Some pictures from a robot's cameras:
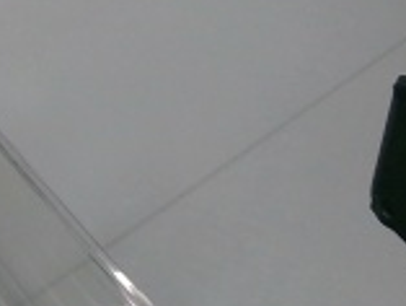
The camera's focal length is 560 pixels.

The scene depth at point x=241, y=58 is 30 centimeters.
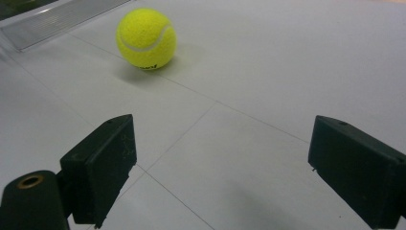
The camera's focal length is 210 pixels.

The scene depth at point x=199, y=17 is 34 centimeters.
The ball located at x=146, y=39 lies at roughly 21 centimeters from the camera.
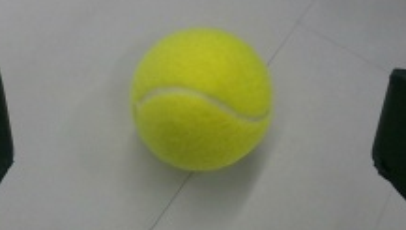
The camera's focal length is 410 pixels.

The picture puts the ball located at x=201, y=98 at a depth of 16 centimeters.
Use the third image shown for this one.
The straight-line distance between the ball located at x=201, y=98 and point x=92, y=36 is 11 centimeters.
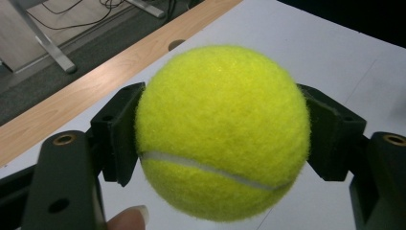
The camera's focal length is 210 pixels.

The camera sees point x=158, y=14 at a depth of 165 centimeters.
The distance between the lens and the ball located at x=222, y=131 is 6 centimeters.
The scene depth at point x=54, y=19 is 170 centimeters.
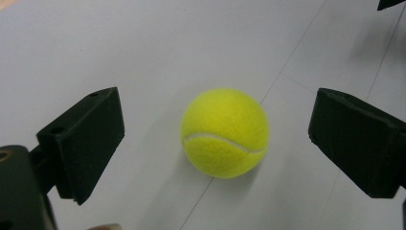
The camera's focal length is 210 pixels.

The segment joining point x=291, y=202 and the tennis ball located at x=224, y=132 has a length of 10 centimeters.
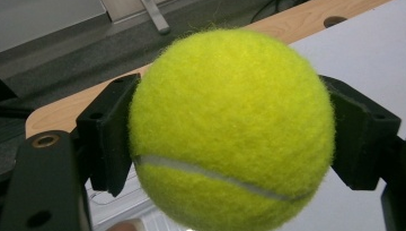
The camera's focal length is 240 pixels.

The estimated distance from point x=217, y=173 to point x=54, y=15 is 179 centimeters.
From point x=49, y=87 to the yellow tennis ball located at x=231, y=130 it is 152 centimeters.
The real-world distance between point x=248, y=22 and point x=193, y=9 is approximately 39 centimeters.
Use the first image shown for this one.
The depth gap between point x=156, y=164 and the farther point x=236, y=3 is 9 centimeters.
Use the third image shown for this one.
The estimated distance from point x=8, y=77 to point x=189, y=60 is 12 centimeters.
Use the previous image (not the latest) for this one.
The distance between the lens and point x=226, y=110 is 13 centimeters.
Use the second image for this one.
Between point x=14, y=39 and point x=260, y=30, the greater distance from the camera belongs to point x=14, y=39.
